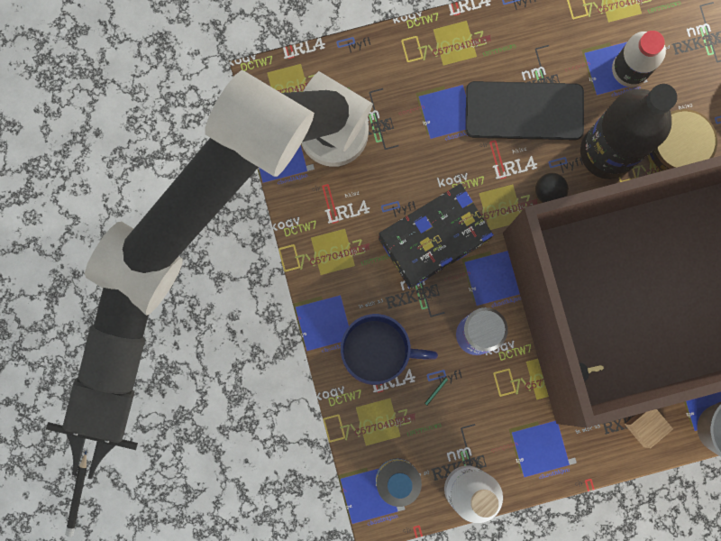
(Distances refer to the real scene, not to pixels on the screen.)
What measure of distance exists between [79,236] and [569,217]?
1070 millimetres

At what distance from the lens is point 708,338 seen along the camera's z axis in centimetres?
163.4

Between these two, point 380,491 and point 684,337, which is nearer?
point 380,491

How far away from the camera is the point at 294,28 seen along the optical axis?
92.15 inches

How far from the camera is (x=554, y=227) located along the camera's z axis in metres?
1.648

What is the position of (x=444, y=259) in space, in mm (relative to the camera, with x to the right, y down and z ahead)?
(107, -14, 1582)

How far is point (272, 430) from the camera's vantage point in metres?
2.264

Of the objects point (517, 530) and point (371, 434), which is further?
point (517, 530)

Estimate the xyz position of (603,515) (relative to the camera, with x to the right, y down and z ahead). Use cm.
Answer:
(43.9, 44.2, 225.0)

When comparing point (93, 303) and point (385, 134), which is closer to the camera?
point (385, 134)

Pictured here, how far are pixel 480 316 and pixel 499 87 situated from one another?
1.118 feet

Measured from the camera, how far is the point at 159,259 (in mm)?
1267

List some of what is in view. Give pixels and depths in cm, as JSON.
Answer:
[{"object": "block", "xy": [649, 427], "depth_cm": 158.7}, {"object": "can", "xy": [481, 331], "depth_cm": 150.3}]

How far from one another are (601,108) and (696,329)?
0.319 meters

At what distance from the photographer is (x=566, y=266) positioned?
1643 millimetres

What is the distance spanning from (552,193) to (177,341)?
91.6cm

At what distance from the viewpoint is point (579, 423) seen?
144.5cm

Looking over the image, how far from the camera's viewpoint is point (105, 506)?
7.382 ft
